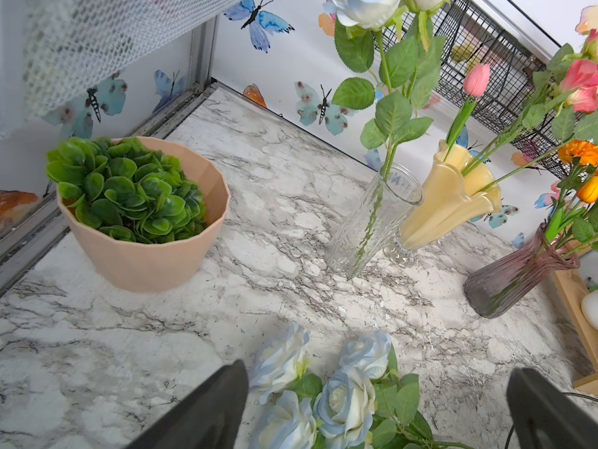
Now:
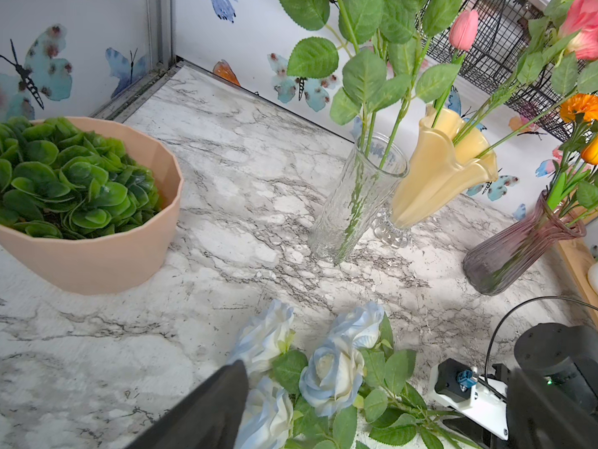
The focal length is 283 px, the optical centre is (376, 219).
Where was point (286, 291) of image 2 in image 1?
[304, 301]
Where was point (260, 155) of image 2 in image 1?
[283, 173]
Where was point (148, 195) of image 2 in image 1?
[199, 207]
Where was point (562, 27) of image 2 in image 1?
[563, 83]
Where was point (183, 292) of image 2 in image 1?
[214, 295]
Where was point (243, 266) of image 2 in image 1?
[267, 275]
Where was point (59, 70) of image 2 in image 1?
[117, 89]
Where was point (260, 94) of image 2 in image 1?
[284, 116]
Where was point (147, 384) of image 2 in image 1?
[183, 377]
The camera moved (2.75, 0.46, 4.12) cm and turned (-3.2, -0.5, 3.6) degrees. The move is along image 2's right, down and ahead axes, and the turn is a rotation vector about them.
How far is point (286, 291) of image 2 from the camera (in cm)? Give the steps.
Same point in image 1: (304, 301)
Lens distortion: small
Without the rotation = (304, 301) rotated by (3.2, 0.5, -3.6) degrees = (312, 288)
Shift in x = 312 - 286 = 26 px
Pixels from centre = 312 - 376 = -64 px
Depth = (focal length * move right - pixels from centre * move ahead) / shift = (283 * 2.75 - (-64) * 4.12) / 26 = (778.25 - (-263.68)) / 26 = 1041.93 / 26 = 40.1 cm
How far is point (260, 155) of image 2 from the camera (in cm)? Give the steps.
Same point in image 1: (283, 173)
Lens distortion: small
Without the rotation = (283, 173) rotated by (3.2, 0.5, -3.6) degrees = (282, 163)
Shift in x = 282 - 260 = 22 px
Pixels from centre = 282 - 376 = -94 px
Depth = (focal length * move right - pixels from centre * move ahead) / shift = (283 * 2.75 - (-94) * 4.12) / 22 = (778.25 - (-387.28)) / 22 = 1165.53 / 22 = 53.0 cm
